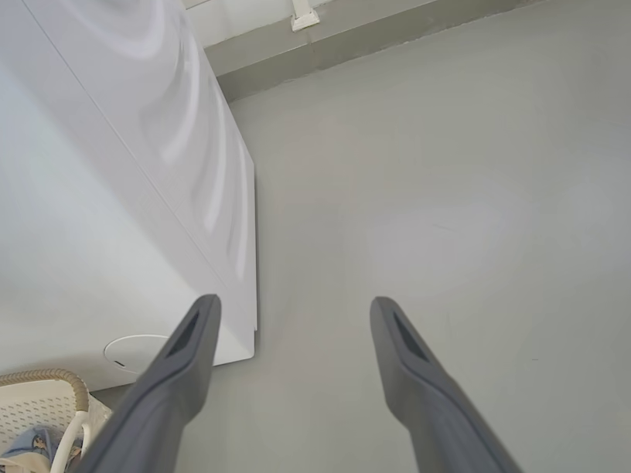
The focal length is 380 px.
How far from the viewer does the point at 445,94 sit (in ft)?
2.283

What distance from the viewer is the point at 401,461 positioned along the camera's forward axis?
0.361m

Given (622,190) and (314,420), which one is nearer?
(314,420)

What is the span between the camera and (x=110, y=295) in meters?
0.328

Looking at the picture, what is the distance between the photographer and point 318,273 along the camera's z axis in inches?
20.66

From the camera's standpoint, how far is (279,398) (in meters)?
0.428

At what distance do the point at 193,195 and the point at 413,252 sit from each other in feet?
0.946

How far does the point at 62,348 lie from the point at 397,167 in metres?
0.519

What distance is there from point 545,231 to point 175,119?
0.444m

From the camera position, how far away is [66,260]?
0.941ft

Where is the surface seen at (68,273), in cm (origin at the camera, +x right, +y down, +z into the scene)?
(-20.7, 3.1, 29.9)

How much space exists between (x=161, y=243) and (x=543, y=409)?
37.4cm

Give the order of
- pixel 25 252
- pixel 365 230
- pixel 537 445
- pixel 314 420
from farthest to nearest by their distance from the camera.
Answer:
pixel 365 230 → pixel 314 420 → pixel 537 445 → pixel 25 252

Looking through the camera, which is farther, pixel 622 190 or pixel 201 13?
pixel 201 13

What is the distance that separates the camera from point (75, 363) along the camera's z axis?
414 mm

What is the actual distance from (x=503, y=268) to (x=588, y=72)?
0.403 meters

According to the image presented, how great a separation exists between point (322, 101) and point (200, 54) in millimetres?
316

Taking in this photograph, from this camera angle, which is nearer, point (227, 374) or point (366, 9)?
point (227, 374)

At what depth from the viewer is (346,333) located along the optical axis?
1.505ft

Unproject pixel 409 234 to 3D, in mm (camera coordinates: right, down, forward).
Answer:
(125, -2, 528)

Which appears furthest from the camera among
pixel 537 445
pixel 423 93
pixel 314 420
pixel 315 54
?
pixel 315 54

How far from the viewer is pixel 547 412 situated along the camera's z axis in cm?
36.0

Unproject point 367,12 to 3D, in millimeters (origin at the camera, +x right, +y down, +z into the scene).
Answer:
(110, -481, 831)
